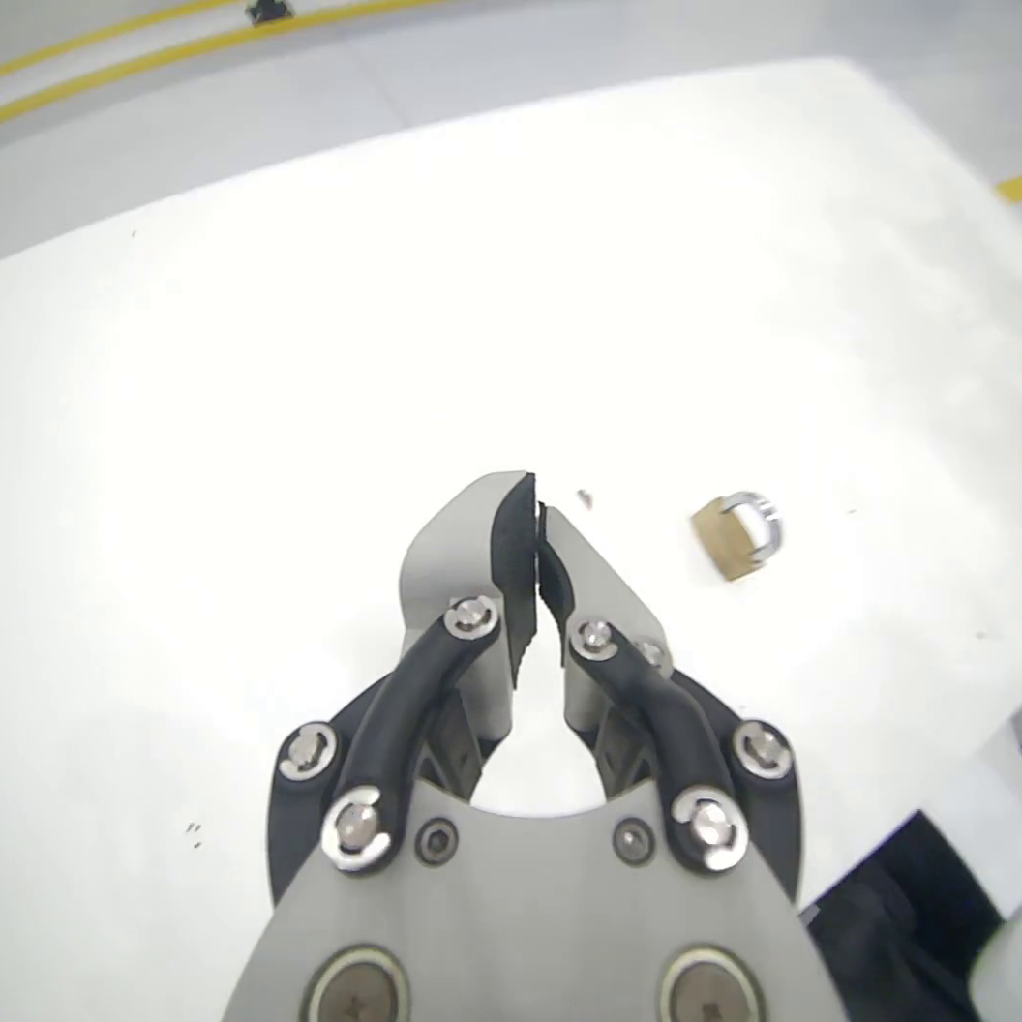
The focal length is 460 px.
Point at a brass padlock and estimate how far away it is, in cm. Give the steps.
Position in the image: (736, 555)
Edge pixels: (721, 497), (763, 564)
Size in pixels = √((763 - 721)² + (564 - 497)²) = 79 px
True size ≈ 4.1 cm
Depth = focal length · true size / size in pixels = 460 · 4.1 / 79 = 23.9 cm
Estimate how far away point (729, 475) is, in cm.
29.8
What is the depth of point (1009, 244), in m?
0.418
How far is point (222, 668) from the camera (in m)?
0.230
